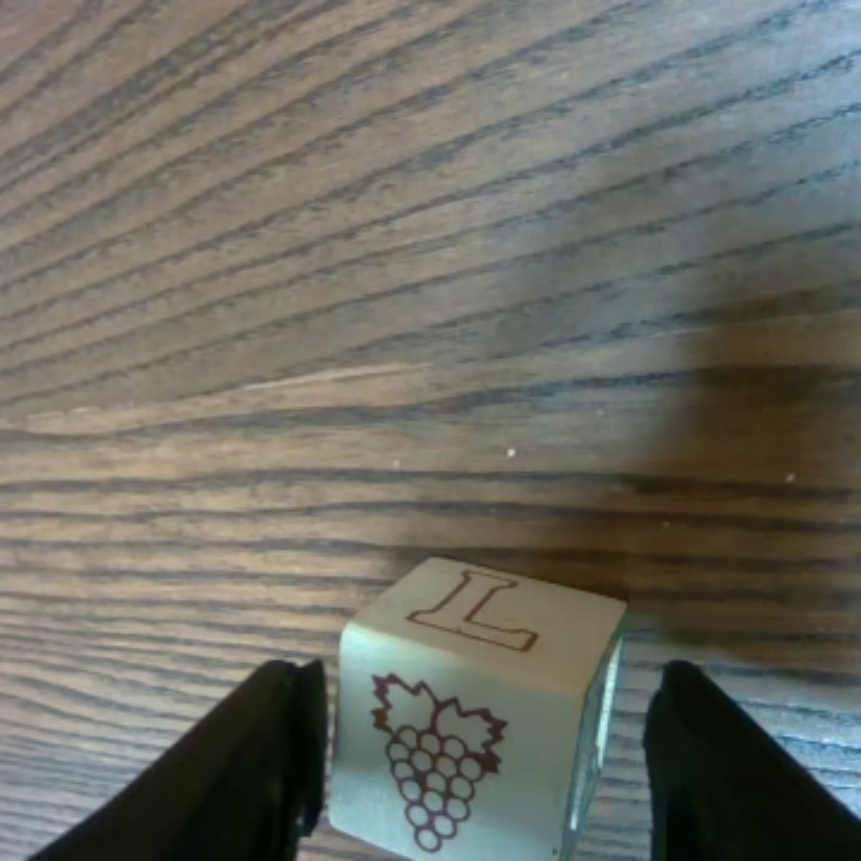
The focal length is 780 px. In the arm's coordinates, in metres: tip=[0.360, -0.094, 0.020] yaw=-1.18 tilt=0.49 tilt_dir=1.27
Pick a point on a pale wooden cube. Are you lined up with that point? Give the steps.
Pale wooden cube: pixel (481, 649)
Spot straight below the gripper: (451, 708)
Offset right in the picture ~ 0.003 m
Offset up in the picture ~ 0.008 m
Picture right, in the arm's axes = (cos(yaw), sin(yaw)) = (cos(-1.18), sin(-1.18)) = (0.381, -0.925)
Picture up, in the arm's axes = (-sin(yaw), cos(yaw)) = (0.925, 0.381)
Move = offset right * picture right + offset up * picture up = 0.003 * (0.381, -0.925) + 0.008 * (0.925, 0.381) = (0.009, 0.000) m
New position = tip + move = (0.360, -0.094) + (0.009, 0.000) = (0.369, -0.094) m
Length of the move = sqrt(0.009**2 + 0.000**2) = 0.009 m
Lined up (within 0.02 m)? 0.009 < 0.02, so yes
